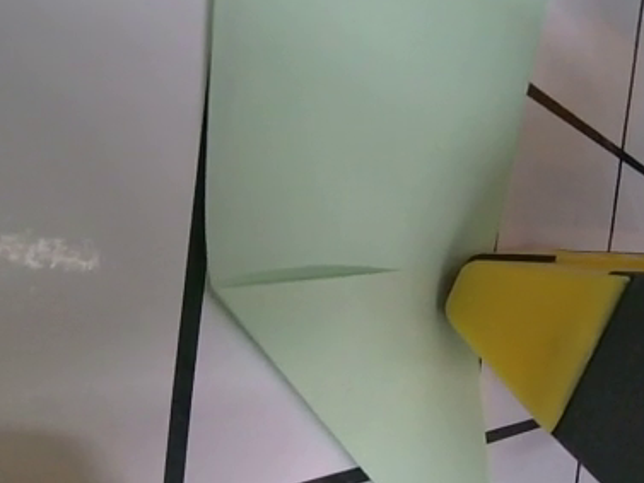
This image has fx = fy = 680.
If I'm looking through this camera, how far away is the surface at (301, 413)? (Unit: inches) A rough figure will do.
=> Roughly 5 inches from the viewpoint.
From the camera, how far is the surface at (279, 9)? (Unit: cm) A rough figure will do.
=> 12 centimeters, roughly.
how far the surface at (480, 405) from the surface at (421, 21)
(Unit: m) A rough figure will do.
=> Somewhere around 0.10 meters.
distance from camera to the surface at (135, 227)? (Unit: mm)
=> Around 98 millimeters.
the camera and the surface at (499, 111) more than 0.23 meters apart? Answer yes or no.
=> no
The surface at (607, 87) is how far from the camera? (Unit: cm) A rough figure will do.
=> That's 24 centimeters.
